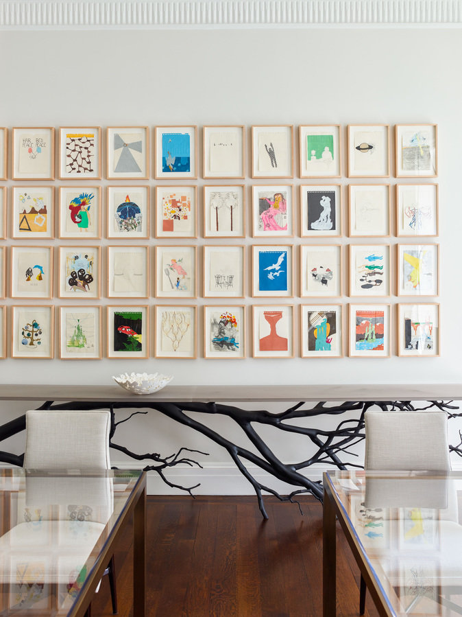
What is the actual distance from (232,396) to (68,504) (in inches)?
53.0

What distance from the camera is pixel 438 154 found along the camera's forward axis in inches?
121

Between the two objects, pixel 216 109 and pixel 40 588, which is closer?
pixel 40 588

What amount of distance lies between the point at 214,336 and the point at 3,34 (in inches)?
98.1

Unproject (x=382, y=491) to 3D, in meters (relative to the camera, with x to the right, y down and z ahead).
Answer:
(0.50, 0.60, 1.50)

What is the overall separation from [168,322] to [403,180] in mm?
1843

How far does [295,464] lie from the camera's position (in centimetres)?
288

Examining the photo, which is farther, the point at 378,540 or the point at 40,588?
the point at 378,540

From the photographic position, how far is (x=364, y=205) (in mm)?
3068

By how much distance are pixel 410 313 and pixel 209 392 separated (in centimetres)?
144

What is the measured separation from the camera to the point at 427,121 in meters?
3.08

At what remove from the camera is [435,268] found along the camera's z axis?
3.06 metres

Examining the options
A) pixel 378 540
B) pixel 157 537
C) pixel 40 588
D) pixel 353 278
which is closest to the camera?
pixel 40 588

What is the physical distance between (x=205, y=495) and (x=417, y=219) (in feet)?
7.66

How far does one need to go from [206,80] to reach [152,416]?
2.31 metres

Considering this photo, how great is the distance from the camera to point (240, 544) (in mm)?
2467

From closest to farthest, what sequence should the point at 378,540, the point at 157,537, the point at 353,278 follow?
the point at 378,540 → the point at 157,537 → the point at 353,278

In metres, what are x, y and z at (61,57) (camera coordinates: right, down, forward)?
(-1.15, -1.70, 3.09)

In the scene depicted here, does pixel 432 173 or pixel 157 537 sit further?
pixel 432 173

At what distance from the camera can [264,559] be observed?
232cm

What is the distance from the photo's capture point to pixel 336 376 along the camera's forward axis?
121 inches

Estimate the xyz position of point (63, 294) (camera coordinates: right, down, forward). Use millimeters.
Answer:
(-1128, -97, 3074)

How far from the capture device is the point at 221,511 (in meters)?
2.87
